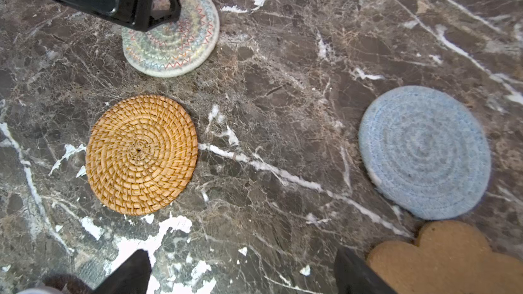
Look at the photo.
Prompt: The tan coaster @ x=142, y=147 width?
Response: 4.2 in

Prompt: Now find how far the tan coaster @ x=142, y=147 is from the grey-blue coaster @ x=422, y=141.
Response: 9.9 in

